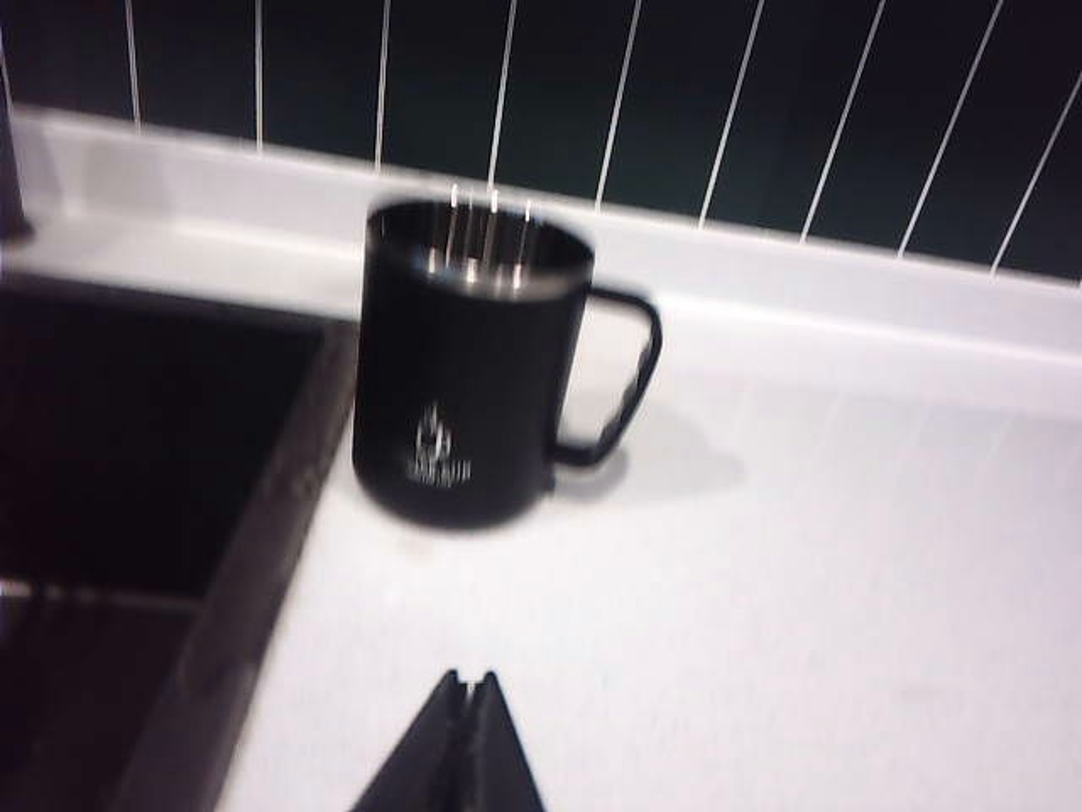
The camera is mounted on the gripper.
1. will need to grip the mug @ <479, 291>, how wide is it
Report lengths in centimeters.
roughly 11.1cm
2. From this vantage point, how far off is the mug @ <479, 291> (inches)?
It's about 9.8in away.
